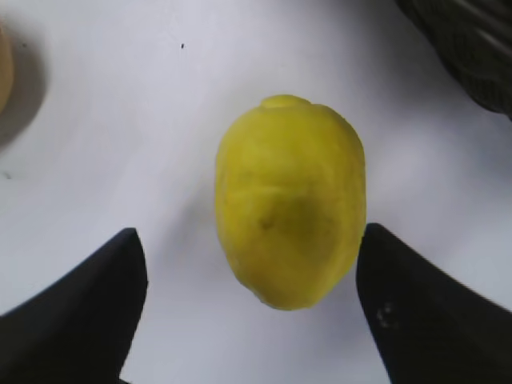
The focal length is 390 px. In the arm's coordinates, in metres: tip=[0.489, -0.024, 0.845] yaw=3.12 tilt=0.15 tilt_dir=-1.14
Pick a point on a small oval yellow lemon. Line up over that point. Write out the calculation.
Small oval yellow lemon: at (290, 200)
Going straight down, the gripper lands at: (255, 241)
Offset right in the picture ≈ 0.012 m
Offset up in the picture ≈ 0.014 m
Picture right, in the arm's axes = (cos(yaw), sin(yaw)) = (cos(3.12), sin(3.12)) = (-1.000, 0.022)
Picture up, in the arm's axes = (-sin(yaw), cos(yaw)) = (-0.022, -1.000)
Move = offset right × picture right + offset up × picture up = 0.012 × (-1.000, 0.022) + 0.014 × (-0.022, -1.000) = (-0.012, -0.014) m
Target = tip + move = (0.489, -0.024) + (-0.012, -0.014) = (0.477, -0.038) m
Length of the move = √((-0.012)² + (-0.014)²) = 0.018 m
Lined up before the move (within 0.02 m)? 0.018 < 0.02, so yes
